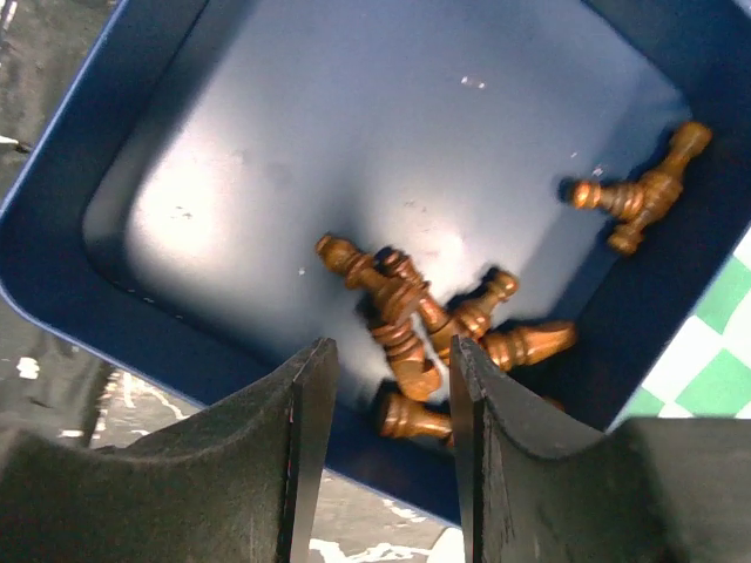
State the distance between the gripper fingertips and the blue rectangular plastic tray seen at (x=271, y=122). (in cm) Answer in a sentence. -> The blue rectangular plastic tray seen at (x=271, y=122) lies roughly 9.5 centimeters from the fingertips.
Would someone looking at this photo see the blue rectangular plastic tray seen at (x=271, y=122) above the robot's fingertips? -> Yes.
